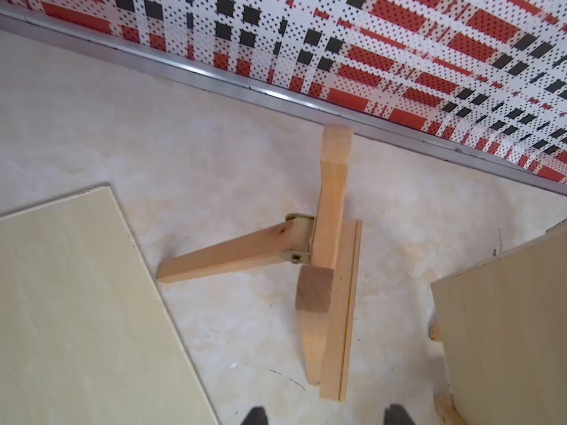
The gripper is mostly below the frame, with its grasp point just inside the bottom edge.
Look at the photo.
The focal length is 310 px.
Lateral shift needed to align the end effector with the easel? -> 0.3 cm left
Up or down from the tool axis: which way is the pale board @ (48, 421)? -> down
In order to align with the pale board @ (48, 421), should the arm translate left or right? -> left
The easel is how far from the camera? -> 16.2 cm
